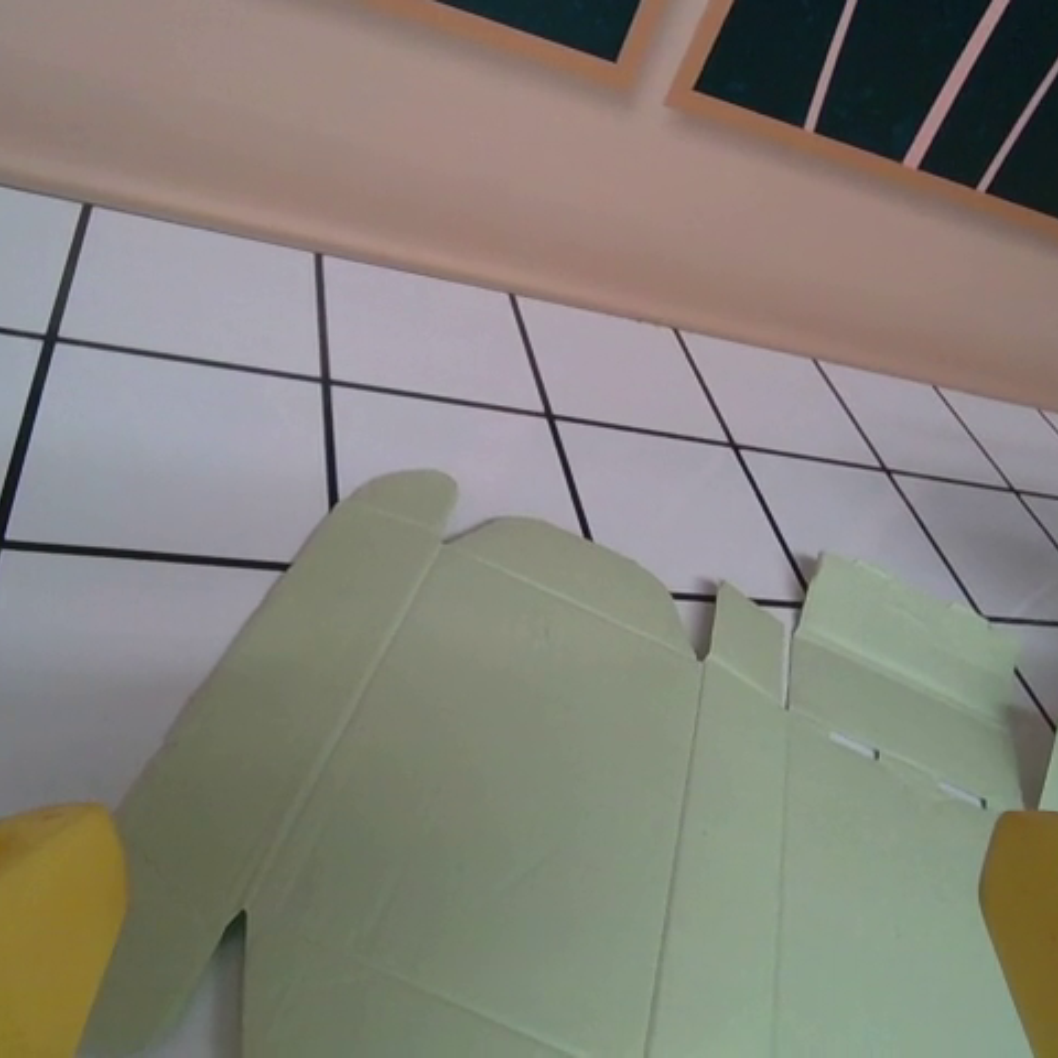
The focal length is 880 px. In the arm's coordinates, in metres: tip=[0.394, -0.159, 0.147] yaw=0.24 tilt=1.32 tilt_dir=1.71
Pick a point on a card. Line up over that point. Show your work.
Card: at (567, 838)
Spot straight below the gripper: below the picture
Error right in the picture ~ 0.058 m
Error up in the picture ~ 0.081 m
Picture right, in the arm's axes = (cos(yaw), sin(yaw)) = (cos(0.24), sin(0.24)) = (0.971, 0.238)
Picture up, in the arm's axes = (-sin(yaw), cos(yaw)) = (-0.238, 0.971)
Move = error right * picture right + error up * picture up = 0.058 * (0.971, 0.238) + 0.081 * (-0.238, 0.971) = (0.037, 0.092) m
Goal = tip + move = (0.394, -0.159) + (0.037, 0.092) = (0.431, -0.067) m
Distance to move = sqrt(0.037**2 + 0.092**2) = 0.099 m
Already lined up (within 0.02 m)? 0.099 >= 0.02, so no
